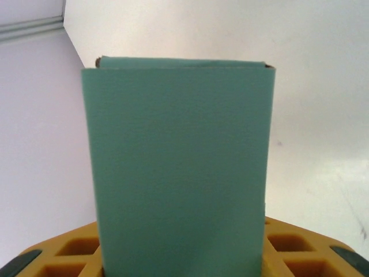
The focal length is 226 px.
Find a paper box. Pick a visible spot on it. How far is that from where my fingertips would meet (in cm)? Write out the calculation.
Where the fingertips would meet: pixel (188, 224), depth ~ 9.4 cm
Paper box: pixel (179, 161), depth ~ 5.6 cm
Forward = object depth - fingertip depth = 5.6 - 9.4 = -3.8 cm
Right of the fingertips ~ -0.3 cm
Down from the fingertips ~ -3.0 cm
Distance = sqrt(forward**2 + right**2 + down**2) = sqrt((-3.8)**2 + (-0.3)**2 + (-3.0)**2) = 4.9 cm
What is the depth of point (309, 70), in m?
0.196
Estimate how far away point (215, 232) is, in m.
0.059
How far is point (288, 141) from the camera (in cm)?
24.3
